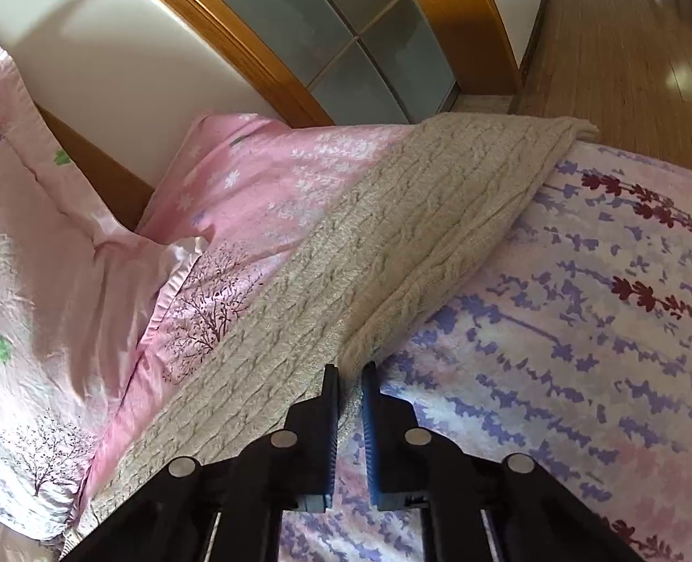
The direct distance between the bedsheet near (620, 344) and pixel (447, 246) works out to 7.8 centimeters.
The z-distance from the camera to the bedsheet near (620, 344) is 8.1 centimeters.
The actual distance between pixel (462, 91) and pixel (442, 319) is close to 147.1 centimeters.
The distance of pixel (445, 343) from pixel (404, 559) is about 8.4 centimeters.
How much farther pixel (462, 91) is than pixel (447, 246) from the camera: 109.6 centimeters.
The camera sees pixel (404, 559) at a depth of 8.5 centimeters.
